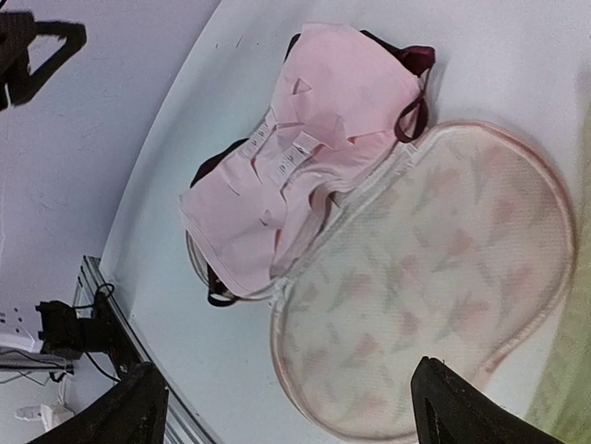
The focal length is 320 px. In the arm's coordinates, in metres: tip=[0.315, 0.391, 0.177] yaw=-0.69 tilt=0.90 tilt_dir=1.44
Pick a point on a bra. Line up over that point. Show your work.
Bra: pixel (305, 139)
Spot straight below the gripper: (415, 332)
Offset right in the image ≈ -0.058 m
Offset up in the image ≈ 0.160 m
Image right, in the arm's axes = (cos(yaw), sin(yaw)) = (cos(-0.69), sin(-0.69)) = (0.771, -0.637)
Image up, in the arm's axes = (-sin(yaw), cos(yaw)) = (0.637, 0.771)
Move = offset right × image right + offset up × image up = -0.058 × (0.771, -0.637) + 0.160 × (0.637, 0.771) = (0.057, 0.160) m
Goal = tip + move = (0.315, 0.391) + (0.057, 0.160) = (0.372, 0.551) m
Length of the move = √(0.057² + 0.160²) = 0.170 m
Lined up before moving (within 0.02 m)? 0.170 ≥ 0.02, so no
